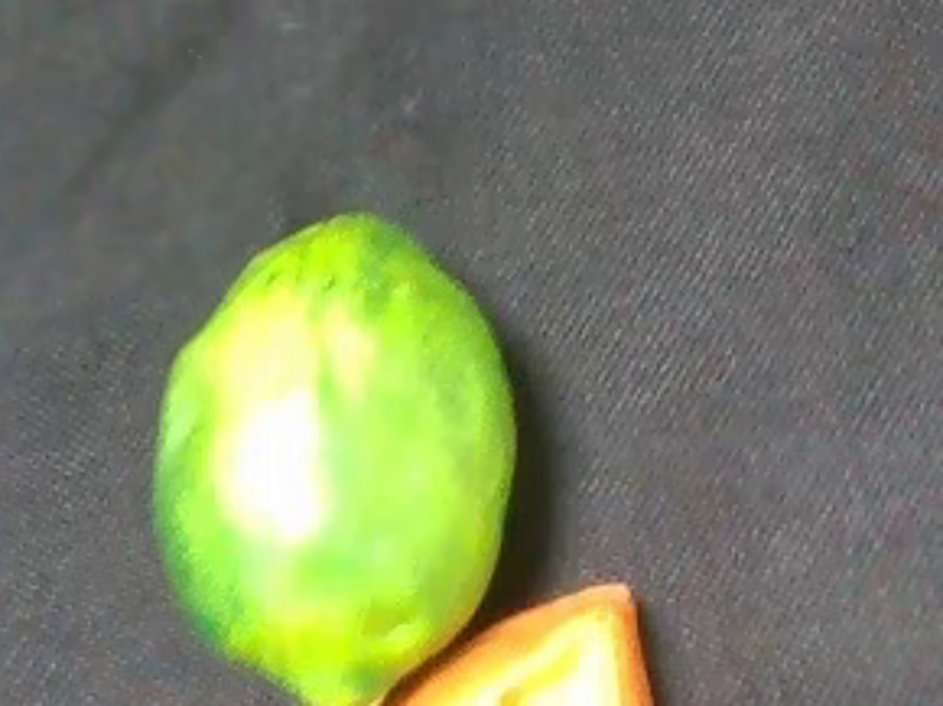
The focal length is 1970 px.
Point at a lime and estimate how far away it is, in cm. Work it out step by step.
Position in the image: (336, 463)
Edges: (207, 635), (471, 297)
Apparent size = sqrt((471 - 207)^2 + (635 - 297)^2) = 429 px
True size ≈ 7.8 cm
Distance from the camera = focal length * true size / apparent size = 1970 * 7.8 / 429 = 35.8 cm
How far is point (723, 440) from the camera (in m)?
0.393
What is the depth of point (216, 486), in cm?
34.2
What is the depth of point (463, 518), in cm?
34.2
